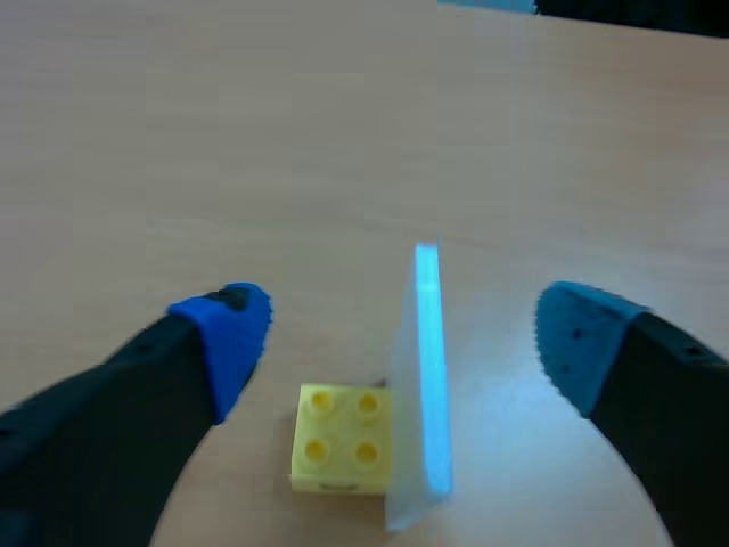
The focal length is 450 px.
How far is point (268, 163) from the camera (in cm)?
25.6
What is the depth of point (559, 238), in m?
0.240
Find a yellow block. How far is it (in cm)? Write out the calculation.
Position in the image: (338, 455)
Edges: (339, 493), (345, 386)
Size in the image = sqrt((345 - 339)**2 + (493 - 386)**2) = 107 px
Real size ~ 3.7 cm
Distance = focal length * real size / size in the image = 450 * 3.7 / 107 = 15.6 cm
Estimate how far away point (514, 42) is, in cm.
35.5
